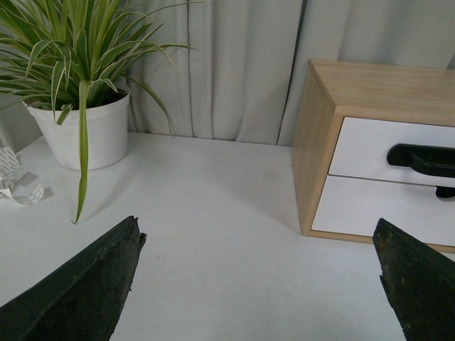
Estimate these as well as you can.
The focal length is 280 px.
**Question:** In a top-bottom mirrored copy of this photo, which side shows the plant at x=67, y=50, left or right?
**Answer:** Left

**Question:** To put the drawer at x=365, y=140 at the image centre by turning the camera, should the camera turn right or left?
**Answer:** Right

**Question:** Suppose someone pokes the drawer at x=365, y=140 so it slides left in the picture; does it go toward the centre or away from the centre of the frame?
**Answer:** Toward the centre

